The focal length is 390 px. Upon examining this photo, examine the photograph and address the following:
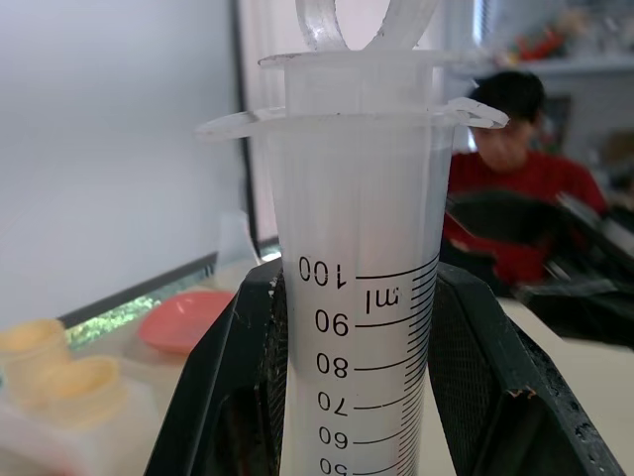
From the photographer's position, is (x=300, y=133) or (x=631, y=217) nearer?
(x=300, y=133)

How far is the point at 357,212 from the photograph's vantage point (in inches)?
2.73

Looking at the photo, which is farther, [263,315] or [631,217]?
[631,217]

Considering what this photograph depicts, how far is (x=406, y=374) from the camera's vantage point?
0.277 ft

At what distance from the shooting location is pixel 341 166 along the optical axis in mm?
68

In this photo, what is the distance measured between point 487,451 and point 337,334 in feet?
0.106

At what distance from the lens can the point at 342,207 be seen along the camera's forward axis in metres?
0.070

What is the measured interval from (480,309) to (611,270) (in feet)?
0.385

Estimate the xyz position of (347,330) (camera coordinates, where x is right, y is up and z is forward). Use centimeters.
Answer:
(0.6, -1.8, 7.7)

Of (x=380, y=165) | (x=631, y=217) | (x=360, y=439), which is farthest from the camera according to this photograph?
(x=631, y=217)

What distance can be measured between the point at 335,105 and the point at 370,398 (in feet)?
0.197

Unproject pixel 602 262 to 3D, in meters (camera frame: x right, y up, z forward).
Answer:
(0.117, -0.009, 0.158)

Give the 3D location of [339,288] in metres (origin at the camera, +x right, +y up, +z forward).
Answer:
(0.004, -0.009, 0.074)

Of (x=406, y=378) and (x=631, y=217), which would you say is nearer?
(x=406, y=378)

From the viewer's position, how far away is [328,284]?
7.5 cm

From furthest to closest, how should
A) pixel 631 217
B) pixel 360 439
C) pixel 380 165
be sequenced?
pixel 631 217 → pixel 360 439 → pixel 380 165

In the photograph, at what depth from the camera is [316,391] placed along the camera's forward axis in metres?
0.086

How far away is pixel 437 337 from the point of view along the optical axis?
0.282ft

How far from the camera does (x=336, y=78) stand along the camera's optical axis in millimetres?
69

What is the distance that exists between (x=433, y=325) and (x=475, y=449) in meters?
0.028

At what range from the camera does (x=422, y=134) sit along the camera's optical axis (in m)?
0.068

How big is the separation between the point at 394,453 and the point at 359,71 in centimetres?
8.5
